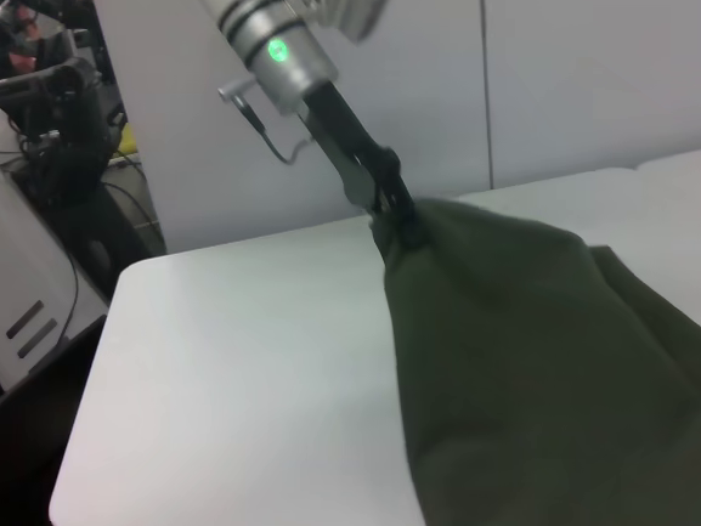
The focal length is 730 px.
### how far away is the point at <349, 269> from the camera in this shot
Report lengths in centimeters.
73.0 centimeters

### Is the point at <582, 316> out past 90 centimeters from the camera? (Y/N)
N

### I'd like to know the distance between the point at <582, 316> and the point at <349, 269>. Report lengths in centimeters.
24.7 centimeters

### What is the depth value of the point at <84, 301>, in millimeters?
1952 millimeters

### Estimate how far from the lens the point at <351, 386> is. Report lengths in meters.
0.551 meters

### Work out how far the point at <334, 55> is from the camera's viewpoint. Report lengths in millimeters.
784 millimeters

